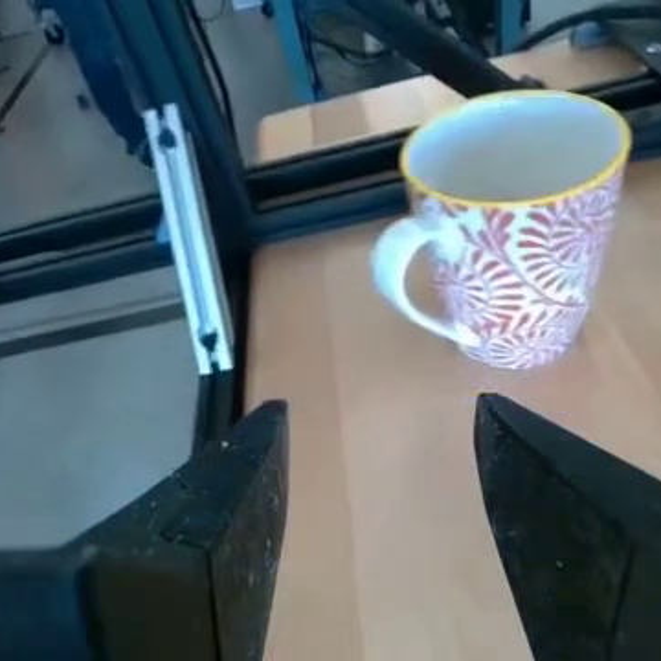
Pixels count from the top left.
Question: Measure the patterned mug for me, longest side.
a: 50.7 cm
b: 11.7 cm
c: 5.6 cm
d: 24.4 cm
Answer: b

